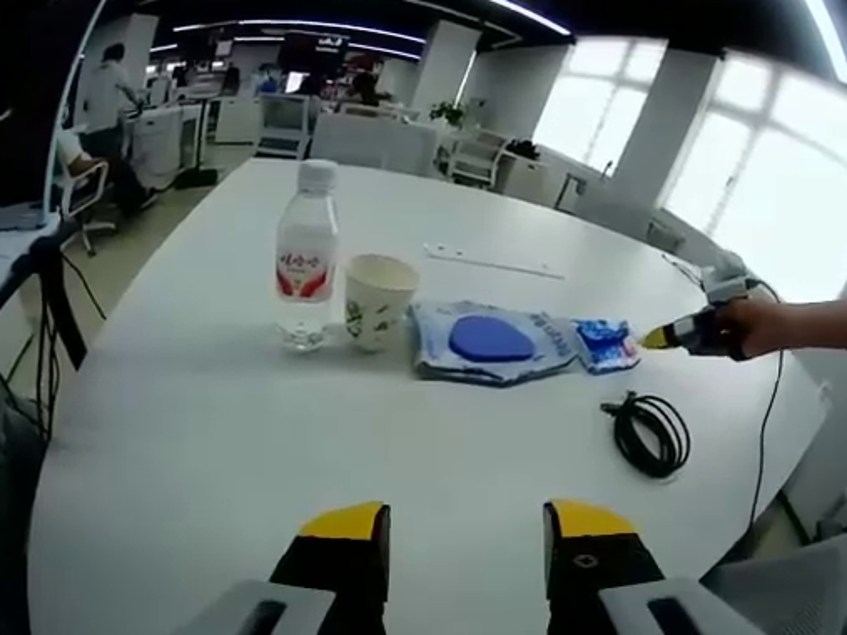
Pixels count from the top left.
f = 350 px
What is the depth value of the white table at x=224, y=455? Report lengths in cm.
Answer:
20.9
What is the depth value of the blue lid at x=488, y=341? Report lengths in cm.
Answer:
40.6
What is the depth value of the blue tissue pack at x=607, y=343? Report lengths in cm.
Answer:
49.0
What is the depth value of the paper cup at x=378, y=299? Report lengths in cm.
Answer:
30.7
